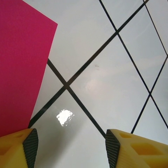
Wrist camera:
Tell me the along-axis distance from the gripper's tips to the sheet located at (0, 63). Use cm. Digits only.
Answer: 1.8
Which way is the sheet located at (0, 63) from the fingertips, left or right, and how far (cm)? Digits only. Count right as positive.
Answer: -4.7
